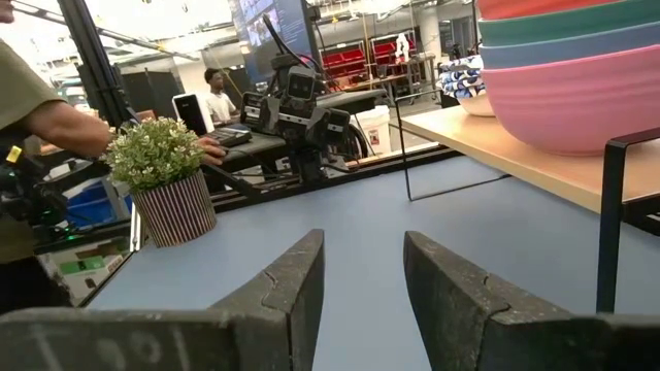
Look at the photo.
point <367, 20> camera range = 152 inches
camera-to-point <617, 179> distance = 7 inches
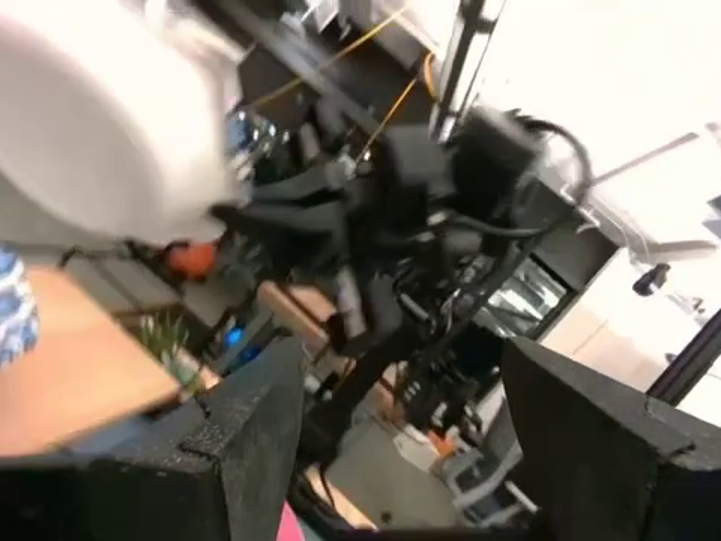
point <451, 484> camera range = 139 inches
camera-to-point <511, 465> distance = 129 inches
